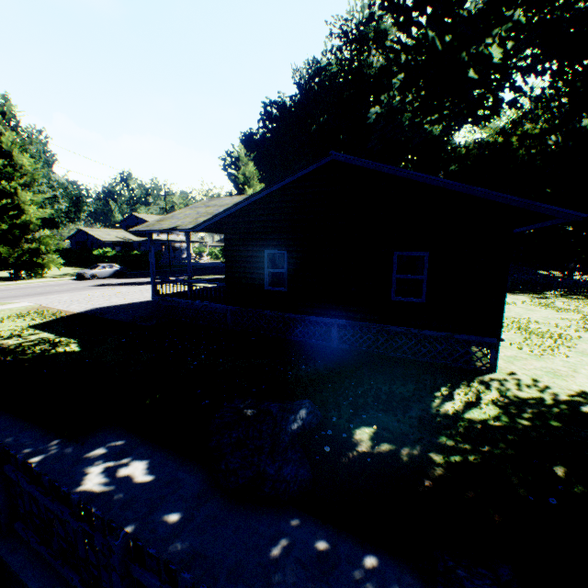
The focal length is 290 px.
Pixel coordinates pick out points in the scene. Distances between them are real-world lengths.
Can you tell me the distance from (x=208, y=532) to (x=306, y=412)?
8.66ft

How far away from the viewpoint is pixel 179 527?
501 cm

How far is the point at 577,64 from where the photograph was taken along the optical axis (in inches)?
375

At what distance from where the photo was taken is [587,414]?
21.8 feet

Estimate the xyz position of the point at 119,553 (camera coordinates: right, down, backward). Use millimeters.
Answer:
(-1464, 2183, -2473)

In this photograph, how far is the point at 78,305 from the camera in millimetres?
18438

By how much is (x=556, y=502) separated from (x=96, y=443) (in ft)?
29.9

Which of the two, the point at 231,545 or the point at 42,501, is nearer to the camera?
the point at 42,501

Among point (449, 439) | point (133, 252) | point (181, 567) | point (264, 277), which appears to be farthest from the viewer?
point (133, 252)

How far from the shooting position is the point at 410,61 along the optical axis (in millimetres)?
10836

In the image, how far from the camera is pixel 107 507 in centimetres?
539

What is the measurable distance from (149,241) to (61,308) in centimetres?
795

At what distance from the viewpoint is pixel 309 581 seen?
422 cm

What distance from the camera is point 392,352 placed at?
33.3 feet

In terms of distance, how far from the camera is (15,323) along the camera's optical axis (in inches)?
559

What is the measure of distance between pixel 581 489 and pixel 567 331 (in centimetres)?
1160

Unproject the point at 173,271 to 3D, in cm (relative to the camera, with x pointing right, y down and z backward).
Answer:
(-1727, -322, -4203)

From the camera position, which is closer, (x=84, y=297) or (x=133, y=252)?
(x=84, y=297)

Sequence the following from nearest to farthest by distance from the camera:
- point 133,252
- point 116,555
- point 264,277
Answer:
1. point 116,555
2. point 264,277
3. point 133,252

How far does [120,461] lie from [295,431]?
158 inches

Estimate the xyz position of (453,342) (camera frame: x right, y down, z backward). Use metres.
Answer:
(5.01, 1.52, -9.23)

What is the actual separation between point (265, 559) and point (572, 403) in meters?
7.77
